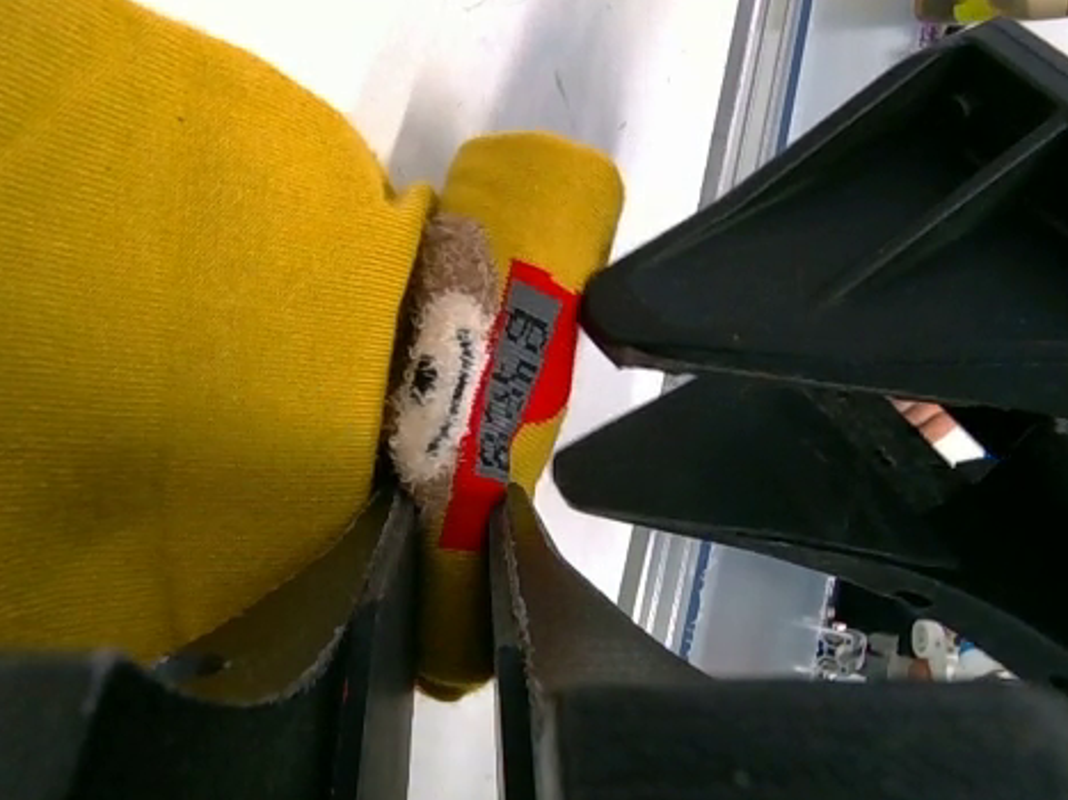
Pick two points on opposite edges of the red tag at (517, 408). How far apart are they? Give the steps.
Actual span ≈ 4.1 cm
Endpoints: (481, 546), (552, 281)
Span in pixels = √((552 - 481)² + (546 - 281)²) = 274 px
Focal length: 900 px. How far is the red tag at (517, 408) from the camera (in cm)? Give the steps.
Depth = focal length · actual span / span in pixels = 900 · 4.1 / 274 = 13.5 cm
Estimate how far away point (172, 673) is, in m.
0.072
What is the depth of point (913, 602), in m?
0.188
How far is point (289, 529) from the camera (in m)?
0.125
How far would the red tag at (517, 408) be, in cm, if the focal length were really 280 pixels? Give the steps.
Depth = focal length · actual span / span in pixels = 280 · 4.1 / 274 = 4.2 cm
